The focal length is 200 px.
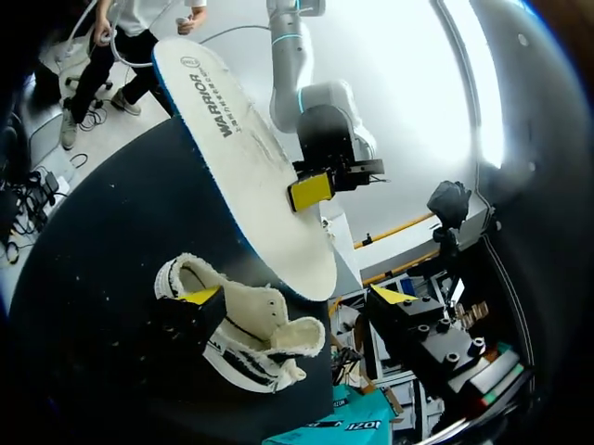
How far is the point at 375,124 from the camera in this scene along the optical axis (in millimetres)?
1357

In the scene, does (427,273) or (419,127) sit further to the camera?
(427,273)

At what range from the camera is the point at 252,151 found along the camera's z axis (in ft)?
0.384

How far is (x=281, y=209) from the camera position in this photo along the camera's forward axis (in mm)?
133

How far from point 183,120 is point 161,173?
0.231 m

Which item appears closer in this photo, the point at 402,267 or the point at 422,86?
the point at 422,86

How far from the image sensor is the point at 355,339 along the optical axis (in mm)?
1885

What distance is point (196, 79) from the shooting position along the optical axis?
8.5 cm

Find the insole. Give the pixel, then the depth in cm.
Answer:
(251, 176), 11.3 cm

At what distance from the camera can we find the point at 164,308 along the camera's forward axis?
0.210 ft

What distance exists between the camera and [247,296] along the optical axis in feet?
0.746

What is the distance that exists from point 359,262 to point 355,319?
742mm

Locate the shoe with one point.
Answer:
(251,343)

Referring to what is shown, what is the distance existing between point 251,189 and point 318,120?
155 mm

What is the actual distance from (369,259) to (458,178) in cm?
150.3

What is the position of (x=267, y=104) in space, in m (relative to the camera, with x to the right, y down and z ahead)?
(-0.223, -0.851, 1.235)

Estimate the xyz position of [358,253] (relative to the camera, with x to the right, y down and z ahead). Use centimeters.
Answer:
(74.0, 40.3, 229.1)

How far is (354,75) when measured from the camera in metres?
1.086

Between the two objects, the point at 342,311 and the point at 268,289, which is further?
the point at 342,311
